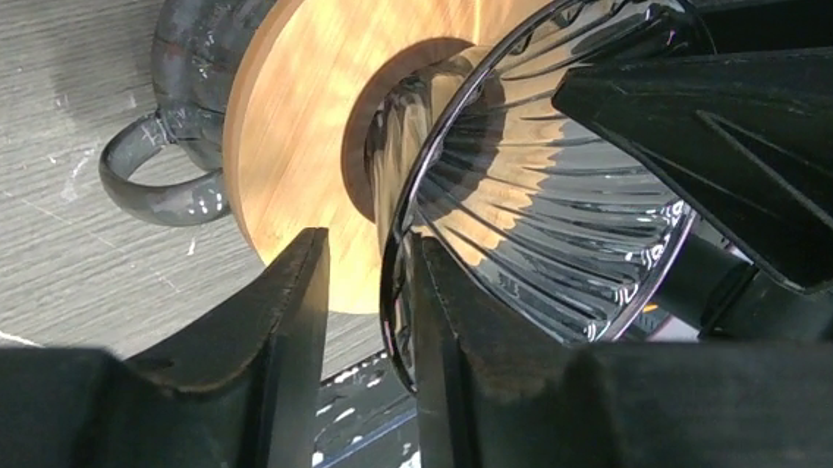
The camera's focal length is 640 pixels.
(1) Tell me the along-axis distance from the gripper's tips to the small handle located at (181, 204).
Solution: The small handle located at (181, 204): 0.031 m.
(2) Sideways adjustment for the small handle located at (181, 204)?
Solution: It comes to 0.055 m left.
